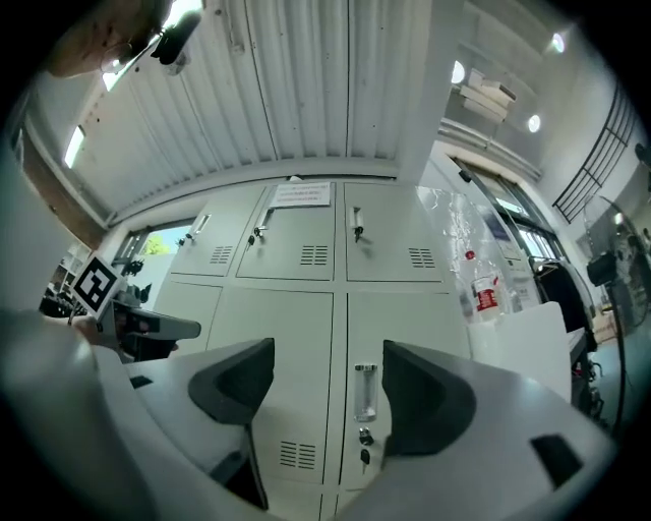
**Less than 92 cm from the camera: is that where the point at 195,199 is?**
no

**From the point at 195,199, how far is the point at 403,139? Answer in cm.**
234.8 cm

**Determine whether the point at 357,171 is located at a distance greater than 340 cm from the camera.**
no

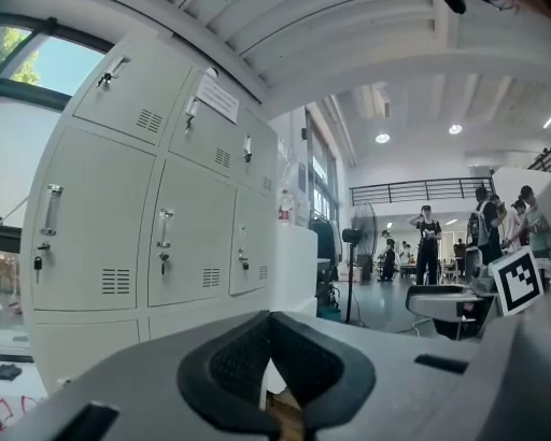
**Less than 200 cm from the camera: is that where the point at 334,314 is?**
yes

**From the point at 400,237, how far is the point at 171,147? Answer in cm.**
706.1 cm

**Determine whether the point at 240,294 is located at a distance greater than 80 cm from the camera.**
no

